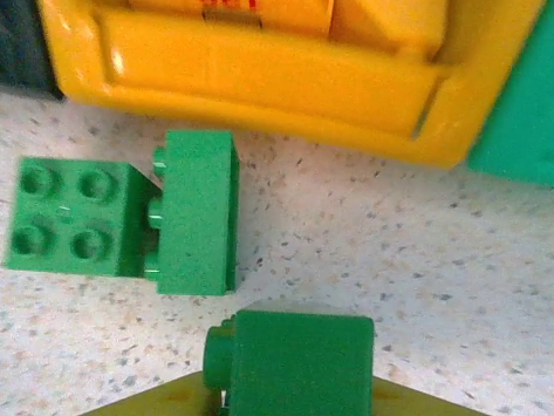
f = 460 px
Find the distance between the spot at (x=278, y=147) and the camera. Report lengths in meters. 0.166
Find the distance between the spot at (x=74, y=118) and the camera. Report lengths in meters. 0.168
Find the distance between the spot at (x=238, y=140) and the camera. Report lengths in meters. 0.166
